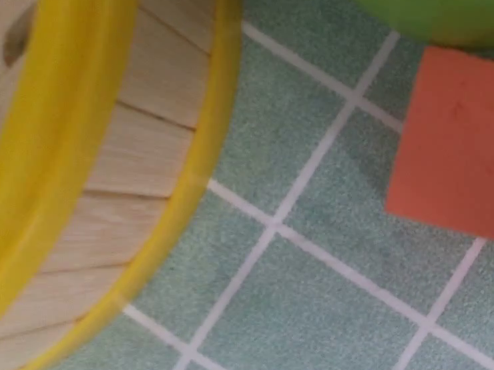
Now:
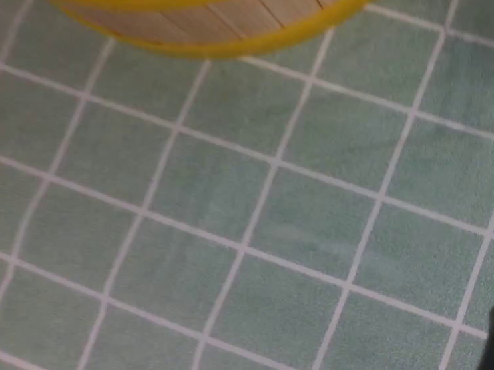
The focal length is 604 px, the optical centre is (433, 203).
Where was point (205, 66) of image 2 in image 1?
out of view
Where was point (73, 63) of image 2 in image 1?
out of view
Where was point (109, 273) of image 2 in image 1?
out of view
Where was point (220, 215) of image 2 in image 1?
out of view
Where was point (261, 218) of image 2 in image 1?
out of view
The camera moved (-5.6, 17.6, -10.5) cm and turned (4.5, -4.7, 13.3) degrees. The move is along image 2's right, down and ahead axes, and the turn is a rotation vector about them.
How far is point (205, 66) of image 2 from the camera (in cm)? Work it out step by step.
Match in image 1: out of view, so can't triangulate
Estimated depth ~ 27.2 cm
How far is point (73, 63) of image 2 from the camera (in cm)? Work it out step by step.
Match in image 1: out of view, so can't triangulate
Estimated depth ~ 28.0 cm
